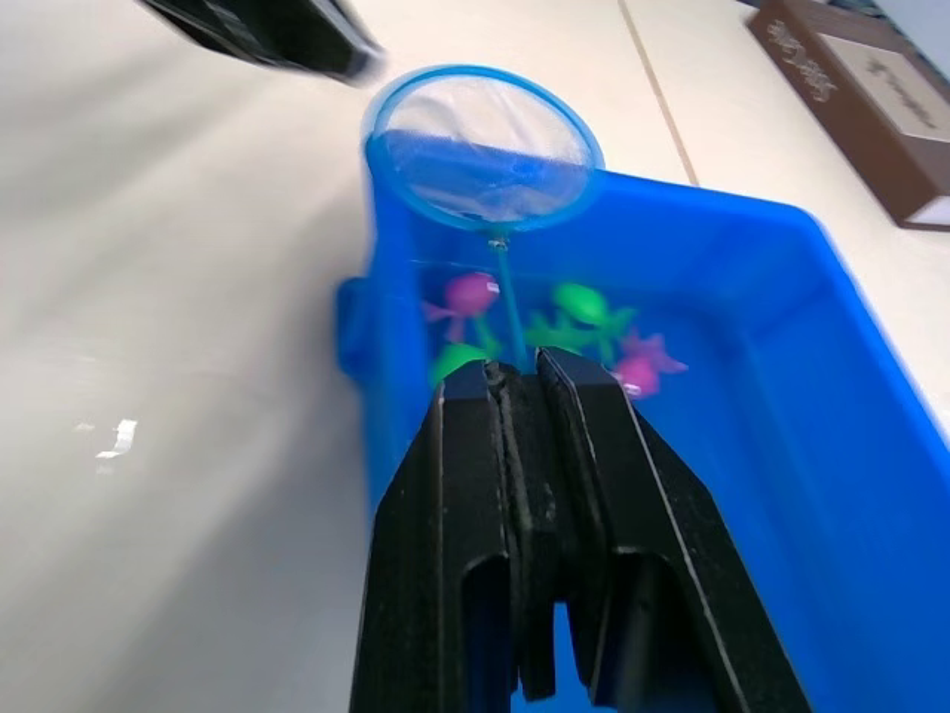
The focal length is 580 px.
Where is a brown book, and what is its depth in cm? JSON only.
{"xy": [858, 75], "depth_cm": 47.3}
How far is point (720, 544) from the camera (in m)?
0.059
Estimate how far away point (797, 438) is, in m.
0.238
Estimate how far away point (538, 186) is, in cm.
18.7
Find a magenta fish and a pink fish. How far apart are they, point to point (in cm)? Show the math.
Magenta fish: at (644, 360), depth ≈ 24.7 cm
Pink fish: at (469, 293), depth ≈ 21.9 cm
Gap across the image ≈ 7.8 cm
Depth gap = 24.7 - 21.9 = 2.8 cm
Straight-line distance = √(gap across the image² + depth gap²) = √(7.8² + 2.8²) = 8.3 cm
